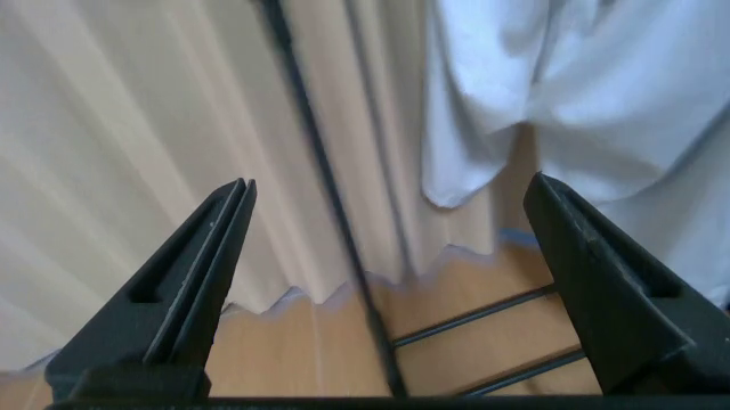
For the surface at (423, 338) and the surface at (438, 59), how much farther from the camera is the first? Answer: approx. 0.265 m
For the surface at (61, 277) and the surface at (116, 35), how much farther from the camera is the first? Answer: approx. 0.244 m
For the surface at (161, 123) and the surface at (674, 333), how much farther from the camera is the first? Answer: approx. 0.566 m
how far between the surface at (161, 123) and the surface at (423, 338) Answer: approx. 0.755 m
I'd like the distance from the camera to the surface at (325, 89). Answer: approx. 0.721 m
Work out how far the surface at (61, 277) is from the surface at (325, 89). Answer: approx. 0.720 m
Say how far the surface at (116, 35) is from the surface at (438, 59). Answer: approx. 0.526 m
